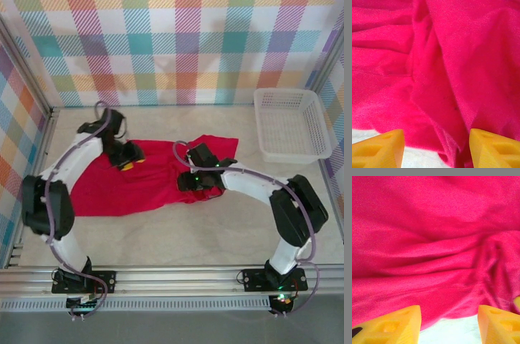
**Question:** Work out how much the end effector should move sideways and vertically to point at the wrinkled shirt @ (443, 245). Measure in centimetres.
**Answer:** left 0.8 / up 0.3

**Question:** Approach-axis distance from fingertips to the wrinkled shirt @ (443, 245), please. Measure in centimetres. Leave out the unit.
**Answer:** 12.4

